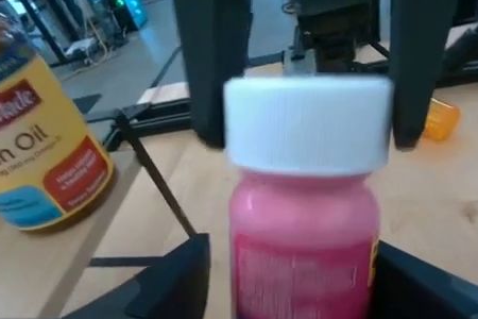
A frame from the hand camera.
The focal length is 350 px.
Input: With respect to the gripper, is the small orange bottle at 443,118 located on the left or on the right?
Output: To center on the small orange bottle at 443,118, the arm must translate right.
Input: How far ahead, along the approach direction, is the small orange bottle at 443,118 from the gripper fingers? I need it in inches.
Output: Projected onto the approach axis, the distance from the fingertips to the small orange bottle at 443,118 comes to 11.2 in.
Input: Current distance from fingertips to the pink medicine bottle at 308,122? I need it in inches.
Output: The straight-line distance between the gripper tips and the pink medicine bottle at 308,122 is 2.1 in.
